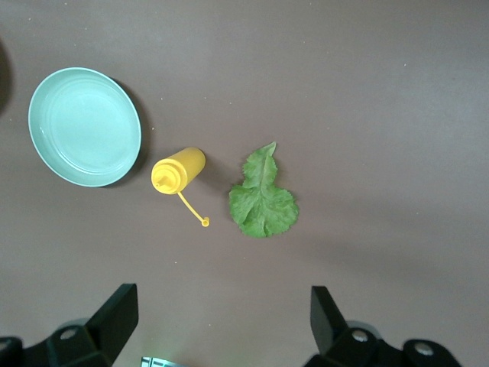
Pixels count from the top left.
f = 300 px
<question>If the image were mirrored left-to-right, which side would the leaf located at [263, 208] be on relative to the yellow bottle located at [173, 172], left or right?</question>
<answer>left</answer>
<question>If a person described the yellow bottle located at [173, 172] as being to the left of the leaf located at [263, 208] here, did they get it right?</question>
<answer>yes</answer>
